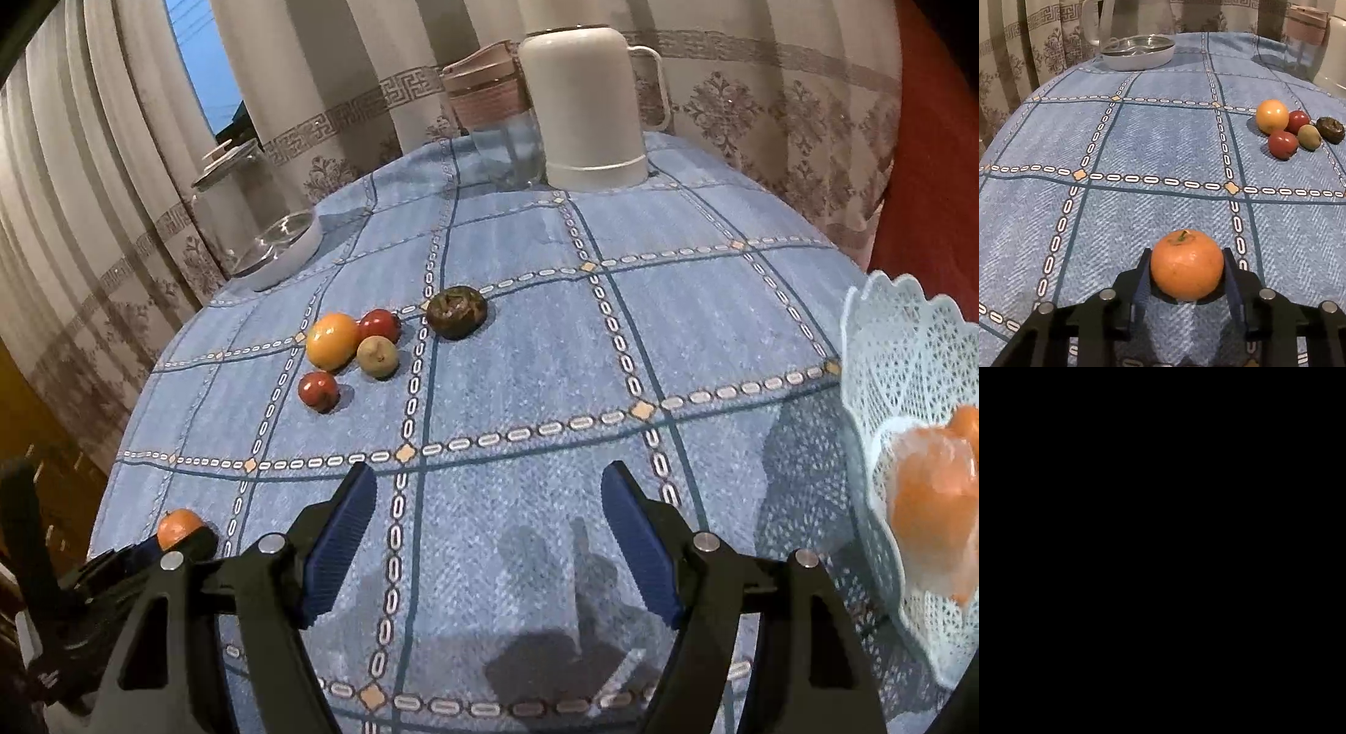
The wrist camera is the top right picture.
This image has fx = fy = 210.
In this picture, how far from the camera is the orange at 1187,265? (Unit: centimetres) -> 9.5 cm
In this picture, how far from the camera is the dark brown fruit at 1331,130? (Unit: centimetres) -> 21.2 cm
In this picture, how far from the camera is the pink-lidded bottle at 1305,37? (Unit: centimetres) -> 28.3 cm
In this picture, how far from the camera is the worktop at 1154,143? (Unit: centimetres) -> 19.4 cm
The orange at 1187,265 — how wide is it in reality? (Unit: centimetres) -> 3.7 cm
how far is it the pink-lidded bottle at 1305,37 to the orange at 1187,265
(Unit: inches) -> 18.4 in
